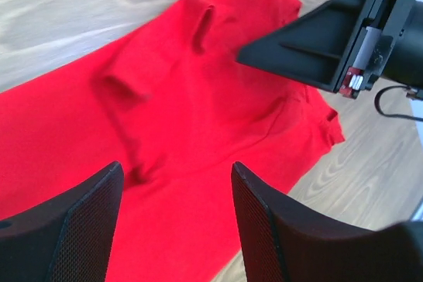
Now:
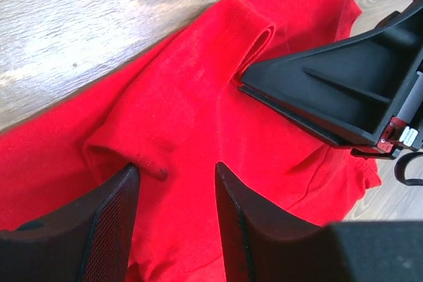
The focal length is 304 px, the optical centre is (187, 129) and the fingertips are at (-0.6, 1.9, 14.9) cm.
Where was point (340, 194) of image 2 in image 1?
[306, 146]
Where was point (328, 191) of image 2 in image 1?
[290, 138]
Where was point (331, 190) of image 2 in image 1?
[294, 139]
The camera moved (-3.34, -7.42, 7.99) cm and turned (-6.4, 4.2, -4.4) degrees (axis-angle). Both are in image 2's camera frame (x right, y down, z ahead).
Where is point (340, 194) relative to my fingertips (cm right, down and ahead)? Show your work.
Same point in image 1: (306, 146)
Lens distortion: small
With the camera's turn undone = (306, 146) rotated by (6.4, -4.2, 4.4) degrees = (281, 120)
Parallax in y = 120 - 194 = -74 px
Pixels from centre = 120 - 129 = -9 px
Depth = (focal length × move down - pixels from centre × move ahead) / parallax = (304 × (-7.42) - (-9) × 7.99) / (-74) = (-2255.68 - (-71.91)) / (-74) = -2183.77 / (-74) = 29.5 cm
Right of the camera = (x - centre x) × depth / focal length = (340 - 187) × 29.5 / 304 = 14.8 cm
Down from the camera = (y - centre y) × depth / focal length = (194 - 129) × 29.5 / 304 = 6.3 cm
Offset = (right, down, depth) - fingertips = (14.8, 6.3, 29.5) - (-0.6, 1.9, 14.9) = (15.4, 4.4, 14.6) cm
Is that point where the fingertips would close? no
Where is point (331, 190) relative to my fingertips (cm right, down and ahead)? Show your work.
Same point in image 1: (294, 139)
Lens distortion: small
With the camera's turn undone = (294, 139) rotated by (6.4, -4.2, 4.4) degrees = (270, 112)
Parallax in y = 112 - 190 = -78 px
Pixels from centre = 112 - 129 = -17 px
Depth = (focal length × move down - pixels from centre × move ahead) / parallax = (304 × (-7.42) - (-17) × 7.99) / (-78) = (-2255.68 - (-135.83)) / (-78) = -2119.85 / (-78) = 27.2 cm
Right of the camera = (x - centre x) × depth / focal length = (331 - 187) × 27.2 / 304 = 12.9 cm
Down from the camera = (y - centre y) × depth / focal length = (190 - 129) × 27.2 / 304 = 5.5 cm
Offset = (right, down, depth) - fingertips = (12.9, 5.5, 27.2) - (-0.6, 1.9, 14.9) = (13.5, 3.6, 12.3) cm
Is that point where the fingertips would close? no
